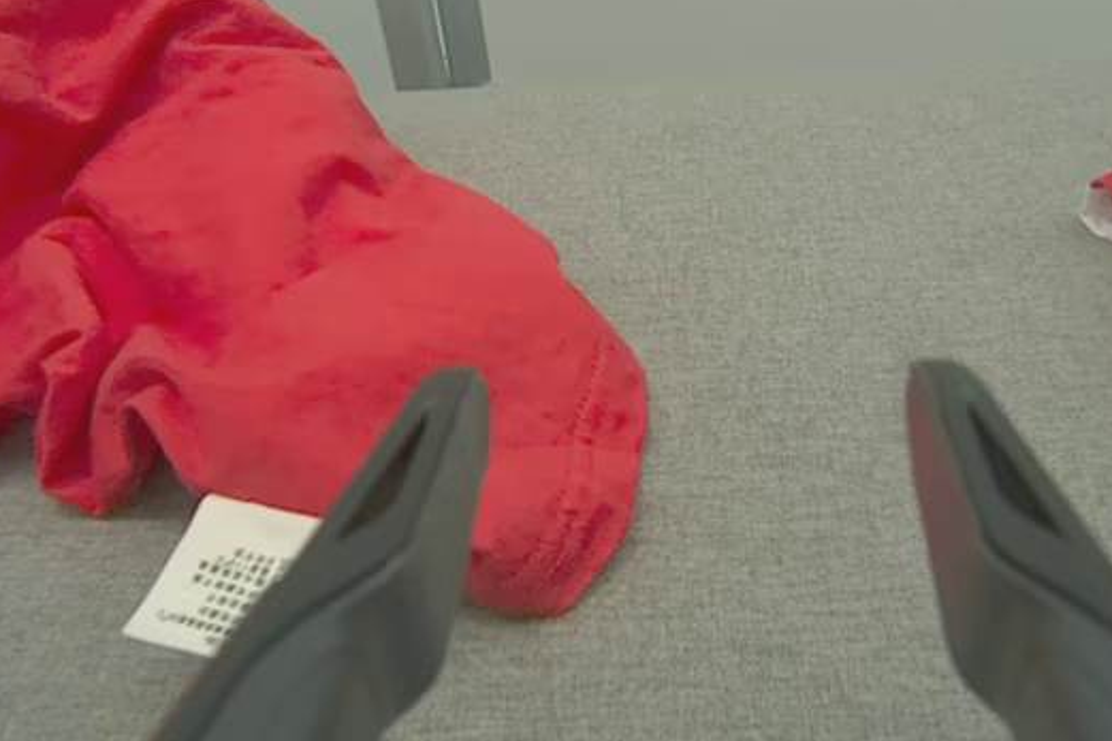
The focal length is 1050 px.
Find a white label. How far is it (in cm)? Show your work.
Position in the image: (237, 547)
Endpoints: (170, 646), (264, 506)
Size in the image = sqrt((264 - 170)**2 + (646 - 506)**2) = 169 px
Actual size ~ 3.0 cm
Depth = focal length * actual size / size in the image = 1050 * 3.0 / 169 = 18.6 cm
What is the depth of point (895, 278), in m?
0.31
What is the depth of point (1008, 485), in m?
0.09
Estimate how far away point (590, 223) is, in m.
0.34
